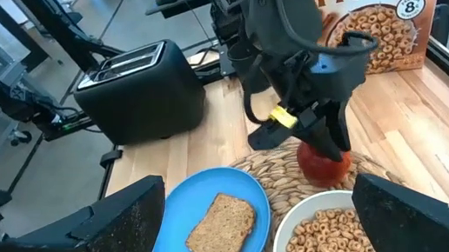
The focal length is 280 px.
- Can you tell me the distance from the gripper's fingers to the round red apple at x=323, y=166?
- 29.6cm.
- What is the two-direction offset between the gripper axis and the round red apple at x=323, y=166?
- Right 10.9cm, then down 12.2cm.
